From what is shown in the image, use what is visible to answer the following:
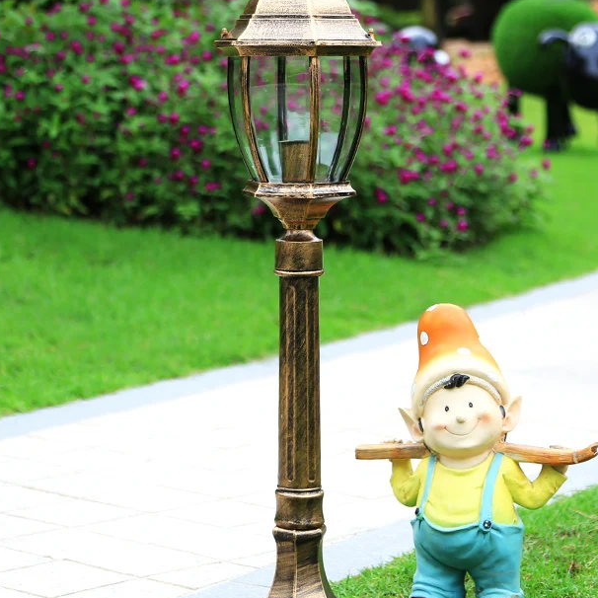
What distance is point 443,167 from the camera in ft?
36.2

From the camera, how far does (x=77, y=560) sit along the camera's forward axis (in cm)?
465

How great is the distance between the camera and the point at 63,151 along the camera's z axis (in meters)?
10.6

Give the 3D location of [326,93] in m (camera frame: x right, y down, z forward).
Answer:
(0.08, -0.60, 3.69)

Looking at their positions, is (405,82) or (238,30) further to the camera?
(405,82)

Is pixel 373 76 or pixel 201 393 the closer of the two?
pixel 201 393

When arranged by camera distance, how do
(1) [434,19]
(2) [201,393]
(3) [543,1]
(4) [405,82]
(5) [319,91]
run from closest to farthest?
(5) [319,91] → (2) [201,393] → (4) [405,82] → (3) [543,1] → (1) [434,19]

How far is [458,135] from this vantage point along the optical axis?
11.7 metres

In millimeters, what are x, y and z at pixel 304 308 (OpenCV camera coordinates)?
(16, 27, 3697)

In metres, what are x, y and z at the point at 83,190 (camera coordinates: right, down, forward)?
(-1.84, -0.92, 10.76)

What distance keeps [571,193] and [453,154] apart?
476 centimetres

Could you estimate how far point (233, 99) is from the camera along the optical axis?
3.67 m

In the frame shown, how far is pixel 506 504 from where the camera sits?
3831 mm

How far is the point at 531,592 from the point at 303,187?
158 centimetres

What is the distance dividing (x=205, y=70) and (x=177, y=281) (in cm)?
248

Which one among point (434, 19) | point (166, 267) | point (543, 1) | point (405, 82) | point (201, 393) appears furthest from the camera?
point (434, 19)

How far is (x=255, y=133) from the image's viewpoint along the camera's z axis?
3644 mm

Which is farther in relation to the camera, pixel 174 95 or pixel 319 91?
pixel 174 95

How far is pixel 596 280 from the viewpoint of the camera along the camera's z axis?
11.0 metres

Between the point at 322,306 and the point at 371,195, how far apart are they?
196 cm

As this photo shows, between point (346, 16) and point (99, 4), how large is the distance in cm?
795

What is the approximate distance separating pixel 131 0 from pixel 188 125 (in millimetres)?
1835

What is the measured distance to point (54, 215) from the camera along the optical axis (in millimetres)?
10926
